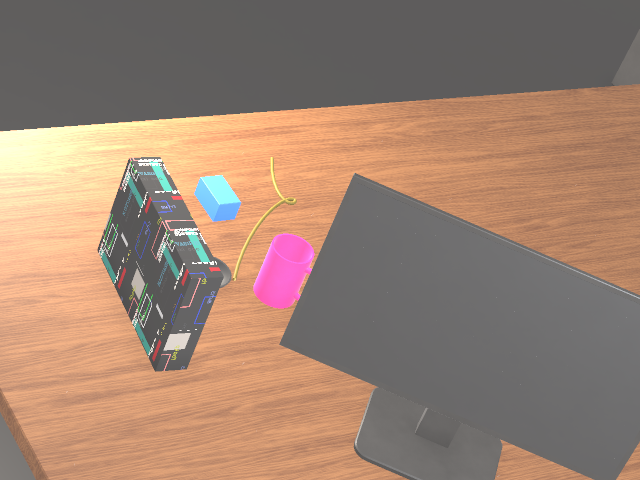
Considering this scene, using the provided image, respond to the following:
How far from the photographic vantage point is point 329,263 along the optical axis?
2.812 meters

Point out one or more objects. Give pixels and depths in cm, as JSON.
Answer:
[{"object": "block", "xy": [217, 198], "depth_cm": 319.9}, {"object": "mug", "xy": [283, 271], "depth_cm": 305.3}]

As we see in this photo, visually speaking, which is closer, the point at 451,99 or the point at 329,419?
the point at 329,419

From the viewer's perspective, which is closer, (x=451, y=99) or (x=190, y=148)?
(x=190, y=148)

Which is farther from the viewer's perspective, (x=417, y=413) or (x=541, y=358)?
(x=417, y=413)

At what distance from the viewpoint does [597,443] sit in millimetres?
2882

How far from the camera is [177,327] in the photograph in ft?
9.333

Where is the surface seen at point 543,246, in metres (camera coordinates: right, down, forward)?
(0.399, 0.012, 3.472)

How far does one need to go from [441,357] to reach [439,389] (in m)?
0.060

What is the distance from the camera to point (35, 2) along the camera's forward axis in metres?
4.903

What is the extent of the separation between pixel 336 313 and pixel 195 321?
20.7 cm

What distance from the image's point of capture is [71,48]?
15.758 feet

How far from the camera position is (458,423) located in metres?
2.935

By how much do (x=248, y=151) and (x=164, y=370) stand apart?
0.613 m

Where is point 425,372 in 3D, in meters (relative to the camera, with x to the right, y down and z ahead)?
(0.156, 0.196, 2.882)

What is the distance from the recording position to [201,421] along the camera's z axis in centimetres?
284.9

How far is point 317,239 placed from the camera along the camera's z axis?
3270 millimetres

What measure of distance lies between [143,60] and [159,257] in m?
2.064
